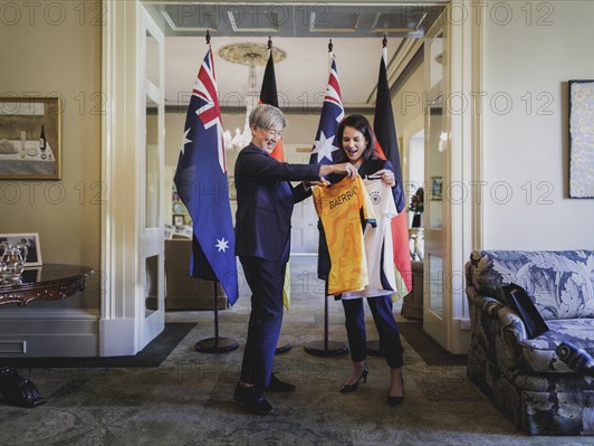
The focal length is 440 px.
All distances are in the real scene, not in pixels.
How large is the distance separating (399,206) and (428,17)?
6.15 ft

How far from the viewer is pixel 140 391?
2451 millimetres

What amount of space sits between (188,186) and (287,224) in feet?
3.41

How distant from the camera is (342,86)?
7786mm

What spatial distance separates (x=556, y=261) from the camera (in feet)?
8.26

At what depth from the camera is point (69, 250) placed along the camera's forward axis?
3.13 m

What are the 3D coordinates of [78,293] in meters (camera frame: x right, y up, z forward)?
(-1.58, -0.51, 3.16)

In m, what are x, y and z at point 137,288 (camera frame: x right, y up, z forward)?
(-1.15, -0.48, 3.17)

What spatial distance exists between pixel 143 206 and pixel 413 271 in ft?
8.33

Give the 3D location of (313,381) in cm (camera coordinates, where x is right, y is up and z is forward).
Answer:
(10, -94, 263)

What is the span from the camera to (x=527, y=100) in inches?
124

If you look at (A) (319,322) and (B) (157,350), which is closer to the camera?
(B) (157,350)

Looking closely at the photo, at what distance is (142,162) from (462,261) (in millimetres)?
2432

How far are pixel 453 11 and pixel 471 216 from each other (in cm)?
145

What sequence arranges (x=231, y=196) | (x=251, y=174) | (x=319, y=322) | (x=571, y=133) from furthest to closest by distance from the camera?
(x=231, y=196) → (x=319, y=322) → (x=571, y=133) → (x=251, y=174)

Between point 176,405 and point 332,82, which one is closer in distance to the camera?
point 176,405

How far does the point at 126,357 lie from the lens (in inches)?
121

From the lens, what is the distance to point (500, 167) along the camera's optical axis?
3155mm

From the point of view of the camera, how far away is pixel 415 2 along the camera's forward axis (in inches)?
125

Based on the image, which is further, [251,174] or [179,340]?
[179,340]

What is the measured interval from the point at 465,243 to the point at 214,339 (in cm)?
198

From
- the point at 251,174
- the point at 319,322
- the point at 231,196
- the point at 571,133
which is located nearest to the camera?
the point at 251,174

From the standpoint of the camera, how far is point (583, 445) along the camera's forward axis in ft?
6.30
